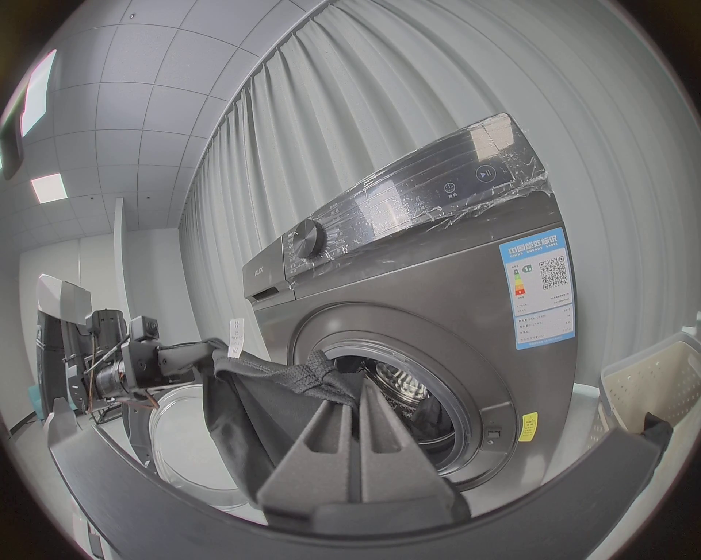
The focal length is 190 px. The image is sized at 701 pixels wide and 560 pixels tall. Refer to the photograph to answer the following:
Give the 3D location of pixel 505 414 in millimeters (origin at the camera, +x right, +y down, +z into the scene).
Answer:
(191, 167, 162)

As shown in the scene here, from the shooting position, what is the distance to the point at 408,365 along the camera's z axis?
0.762 ft

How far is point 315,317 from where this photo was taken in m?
0.324

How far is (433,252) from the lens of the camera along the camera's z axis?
18.5 cm

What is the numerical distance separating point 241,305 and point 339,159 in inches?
57.29

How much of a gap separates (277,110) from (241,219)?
34.47 inches

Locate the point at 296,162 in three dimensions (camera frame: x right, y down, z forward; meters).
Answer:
(-0.320, -0.690, 0.978)

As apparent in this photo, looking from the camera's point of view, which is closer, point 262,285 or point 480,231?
point 480,231

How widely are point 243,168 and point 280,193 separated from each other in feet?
2.106

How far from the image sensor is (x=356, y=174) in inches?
30.54

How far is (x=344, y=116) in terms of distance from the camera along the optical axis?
79.3cm

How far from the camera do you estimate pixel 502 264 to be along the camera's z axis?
149mm

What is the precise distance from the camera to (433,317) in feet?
0.656

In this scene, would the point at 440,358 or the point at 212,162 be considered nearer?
the point at 440,358

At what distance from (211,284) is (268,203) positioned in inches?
59.24

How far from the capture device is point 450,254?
17.6 cm

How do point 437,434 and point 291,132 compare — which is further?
point 291,132

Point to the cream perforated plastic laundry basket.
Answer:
(650,382)
